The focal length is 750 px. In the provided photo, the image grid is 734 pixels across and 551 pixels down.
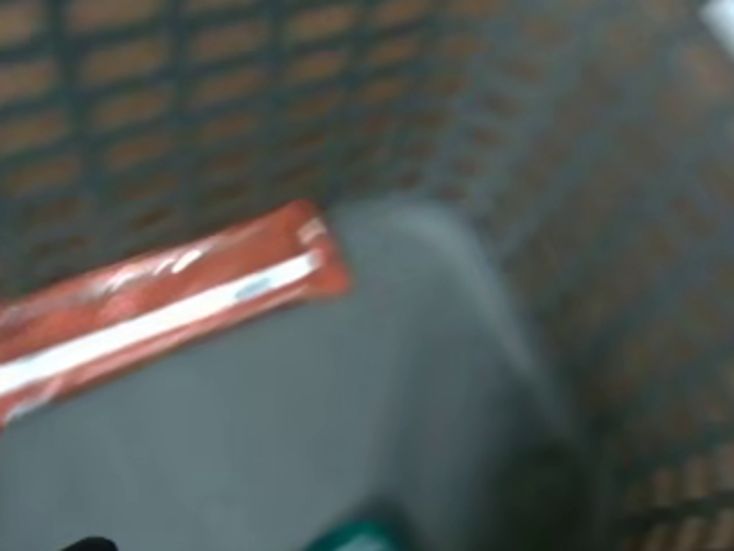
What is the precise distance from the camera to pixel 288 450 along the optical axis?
1.176ft

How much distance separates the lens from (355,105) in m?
0.339

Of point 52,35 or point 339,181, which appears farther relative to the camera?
point 339,181

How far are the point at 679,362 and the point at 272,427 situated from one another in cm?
19.0

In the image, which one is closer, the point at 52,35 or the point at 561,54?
the point at 52,35

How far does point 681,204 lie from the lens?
28.6cm

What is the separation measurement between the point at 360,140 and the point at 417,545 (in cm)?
19.2

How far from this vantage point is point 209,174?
0.333 metres

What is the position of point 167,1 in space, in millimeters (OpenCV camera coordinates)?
(-61, -86, 253)

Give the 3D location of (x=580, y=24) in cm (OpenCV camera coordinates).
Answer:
(8.6, -10.1, 30.0)

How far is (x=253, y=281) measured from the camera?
371mm

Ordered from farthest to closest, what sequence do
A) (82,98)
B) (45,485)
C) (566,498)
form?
(566,498) > (45,485) > (82,98)

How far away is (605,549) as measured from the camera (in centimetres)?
35.2

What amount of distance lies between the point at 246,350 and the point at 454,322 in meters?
0.110

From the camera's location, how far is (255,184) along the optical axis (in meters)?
0.355

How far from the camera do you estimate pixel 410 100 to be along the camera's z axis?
14.00 inches

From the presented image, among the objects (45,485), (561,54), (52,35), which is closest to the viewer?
(52,35)

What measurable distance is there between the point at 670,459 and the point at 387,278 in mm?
173

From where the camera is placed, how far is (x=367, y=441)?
36.6 cm

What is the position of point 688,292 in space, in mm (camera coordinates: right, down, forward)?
(133, 7, 296)

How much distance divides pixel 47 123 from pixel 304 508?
190 millimetres

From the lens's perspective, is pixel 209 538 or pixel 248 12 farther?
pixel 209 538

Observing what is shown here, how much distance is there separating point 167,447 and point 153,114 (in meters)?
0.150
